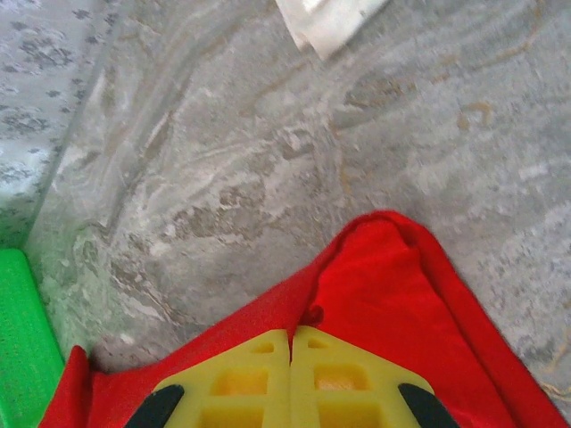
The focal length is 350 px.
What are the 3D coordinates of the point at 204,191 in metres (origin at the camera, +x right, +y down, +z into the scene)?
(-0.068, -0.019, 0.290)

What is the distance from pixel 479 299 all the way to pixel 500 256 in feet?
0.081

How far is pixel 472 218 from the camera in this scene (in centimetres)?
16.9

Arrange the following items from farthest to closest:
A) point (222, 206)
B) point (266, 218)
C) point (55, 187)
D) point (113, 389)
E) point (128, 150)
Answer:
point (55, 187)
point (113, 389)
point (128, 150)
point (222, 206)
point (266, 218)

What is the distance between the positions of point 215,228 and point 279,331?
8.25 inches

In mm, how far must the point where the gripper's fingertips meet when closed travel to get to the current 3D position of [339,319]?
117

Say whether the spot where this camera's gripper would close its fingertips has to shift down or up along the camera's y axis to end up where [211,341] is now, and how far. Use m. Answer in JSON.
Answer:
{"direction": "down", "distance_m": 0.074}

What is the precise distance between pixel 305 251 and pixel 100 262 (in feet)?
1.054

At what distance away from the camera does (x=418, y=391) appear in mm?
60

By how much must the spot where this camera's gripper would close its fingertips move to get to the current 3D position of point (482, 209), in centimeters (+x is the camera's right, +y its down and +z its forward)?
(9.2, -3.8, 7.2)

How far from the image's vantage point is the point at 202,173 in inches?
11.35

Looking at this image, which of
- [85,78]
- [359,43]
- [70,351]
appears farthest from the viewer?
[70,351]

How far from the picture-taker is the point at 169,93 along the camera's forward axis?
300 mm

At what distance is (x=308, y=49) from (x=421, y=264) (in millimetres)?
142

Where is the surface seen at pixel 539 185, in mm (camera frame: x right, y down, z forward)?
(110, -13, 150)

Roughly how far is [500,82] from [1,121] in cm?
51.1

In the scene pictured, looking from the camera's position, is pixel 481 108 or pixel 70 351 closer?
pixel 481 108

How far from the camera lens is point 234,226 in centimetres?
27.4

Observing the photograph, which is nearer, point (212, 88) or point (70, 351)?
point (212, 88)

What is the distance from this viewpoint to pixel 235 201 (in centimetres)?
26.9

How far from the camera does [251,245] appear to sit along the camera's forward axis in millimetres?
266

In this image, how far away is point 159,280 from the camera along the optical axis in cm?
35.5

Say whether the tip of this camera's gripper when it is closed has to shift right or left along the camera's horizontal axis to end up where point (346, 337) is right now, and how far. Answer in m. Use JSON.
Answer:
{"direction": "right", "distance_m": 0.034}

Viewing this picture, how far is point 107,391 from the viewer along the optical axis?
1.463 feet

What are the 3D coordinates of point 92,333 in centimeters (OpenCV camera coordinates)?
(-27.4, 16.9, 48.7)

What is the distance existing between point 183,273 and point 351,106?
220mm

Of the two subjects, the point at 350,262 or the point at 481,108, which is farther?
the point at 350,262
